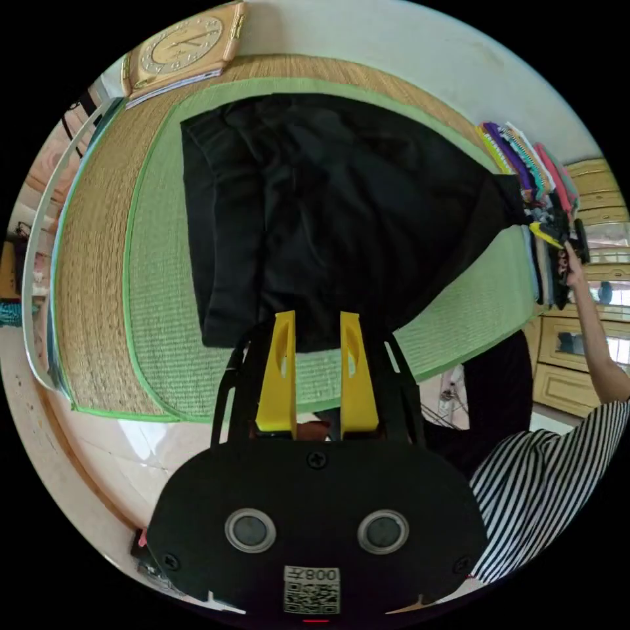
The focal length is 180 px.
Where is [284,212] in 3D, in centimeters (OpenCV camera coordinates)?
(-4.3, -13.6, 20.5)

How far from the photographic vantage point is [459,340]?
0.288 metres

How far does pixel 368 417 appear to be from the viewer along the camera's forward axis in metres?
0.064

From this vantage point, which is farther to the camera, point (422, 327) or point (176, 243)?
point (422, 327)

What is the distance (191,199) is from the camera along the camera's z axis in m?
0.184

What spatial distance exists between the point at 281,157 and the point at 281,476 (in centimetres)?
31.8

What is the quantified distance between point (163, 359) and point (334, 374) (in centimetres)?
23.5

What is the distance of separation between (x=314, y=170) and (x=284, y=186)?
0.173 feet

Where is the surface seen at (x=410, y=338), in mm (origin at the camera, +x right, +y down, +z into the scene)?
(138, 25, 257)

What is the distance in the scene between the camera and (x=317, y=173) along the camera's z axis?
21.1 cm

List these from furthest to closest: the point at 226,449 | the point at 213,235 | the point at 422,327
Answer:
1. the point at 422,327
2. the point at 213,235
3. the point at 226,449

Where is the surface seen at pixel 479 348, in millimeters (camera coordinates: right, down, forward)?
(350, 57, 308)

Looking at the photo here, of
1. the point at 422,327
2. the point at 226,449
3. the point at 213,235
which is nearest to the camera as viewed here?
the point at 226,449

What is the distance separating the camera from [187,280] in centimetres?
19.8

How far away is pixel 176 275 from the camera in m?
0.193

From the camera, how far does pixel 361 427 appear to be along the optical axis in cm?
6.2

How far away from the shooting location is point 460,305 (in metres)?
0.287

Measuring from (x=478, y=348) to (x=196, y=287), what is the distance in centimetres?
51.8

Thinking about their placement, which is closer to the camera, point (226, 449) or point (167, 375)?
point (226, 449)

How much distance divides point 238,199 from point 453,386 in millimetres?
1398

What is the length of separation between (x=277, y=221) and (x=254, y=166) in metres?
0.096

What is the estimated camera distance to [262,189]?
19.7cm
